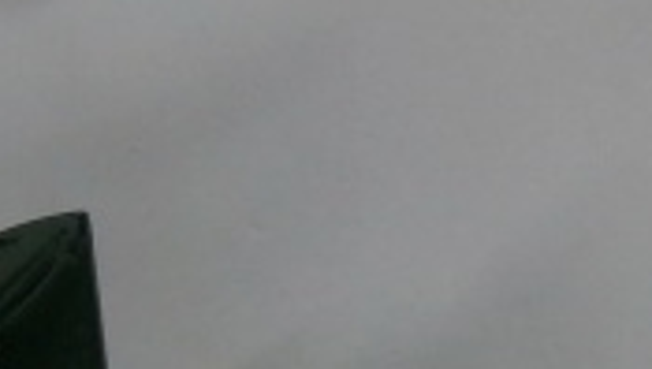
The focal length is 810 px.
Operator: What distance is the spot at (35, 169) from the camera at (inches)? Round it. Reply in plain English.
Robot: I'd say 6 in.
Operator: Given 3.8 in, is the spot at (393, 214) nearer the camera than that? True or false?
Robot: False
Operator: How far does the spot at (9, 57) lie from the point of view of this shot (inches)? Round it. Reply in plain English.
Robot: It's roughly 7 in from the lens.
